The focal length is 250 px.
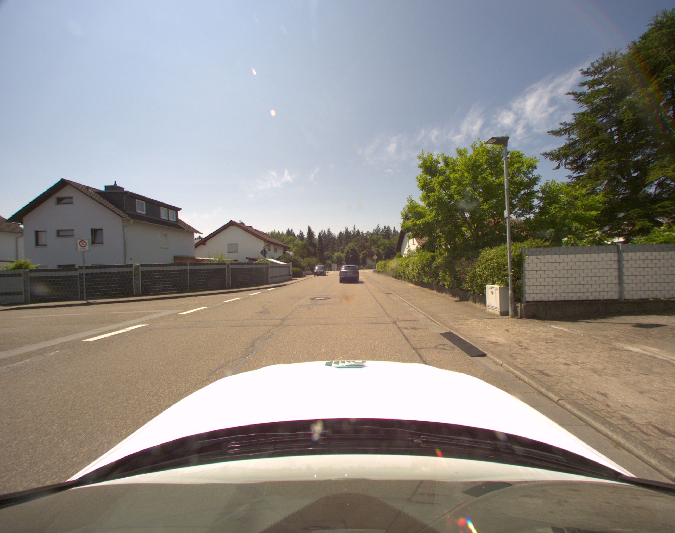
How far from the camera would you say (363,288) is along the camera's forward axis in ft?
54.1

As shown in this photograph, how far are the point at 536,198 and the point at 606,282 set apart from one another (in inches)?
250

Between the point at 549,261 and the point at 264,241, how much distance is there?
3489cm

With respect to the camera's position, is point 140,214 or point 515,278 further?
point 140,214

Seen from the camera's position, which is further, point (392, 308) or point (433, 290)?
point (433, 290)

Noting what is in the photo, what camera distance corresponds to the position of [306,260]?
169 feet

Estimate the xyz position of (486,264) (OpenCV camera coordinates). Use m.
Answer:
(4.48, -0.02, 7.83)

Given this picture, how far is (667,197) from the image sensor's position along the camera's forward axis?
11.8 meters

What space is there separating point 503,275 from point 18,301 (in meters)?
23.6

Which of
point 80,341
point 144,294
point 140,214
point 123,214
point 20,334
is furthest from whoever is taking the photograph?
point 140,214

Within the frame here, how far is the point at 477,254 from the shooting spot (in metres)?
9.06

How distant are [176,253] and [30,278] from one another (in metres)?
11.8

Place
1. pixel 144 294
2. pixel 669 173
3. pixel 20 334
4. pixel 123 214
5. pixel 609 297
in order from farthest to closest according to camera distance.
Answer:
pixel 123 214 → pixel 144 294 → pixel 669 173 → pixel 609 297 → pixel 20 334

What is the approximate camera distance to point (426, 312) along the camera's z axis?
25.9 ft

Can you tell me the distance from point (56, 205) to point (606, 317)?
1276 inches

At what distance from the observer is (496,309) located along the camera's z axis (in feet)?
23.6

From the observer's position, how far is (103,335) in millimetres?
5693

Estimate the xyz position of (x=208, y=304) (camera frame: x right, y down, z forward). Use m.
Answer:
(-5.45, 1.61, 10.33)

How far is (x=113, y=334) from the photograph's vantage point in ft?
19.1

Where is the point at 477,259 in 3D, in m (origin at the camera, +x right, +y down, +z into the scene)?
(4.59, -0.19, 8.56)

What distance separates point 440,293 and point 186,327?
1058 cm

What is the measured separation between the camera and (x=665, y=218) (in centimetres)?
1161

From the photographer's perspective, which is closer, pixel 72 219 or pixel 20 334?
pixel 20 334
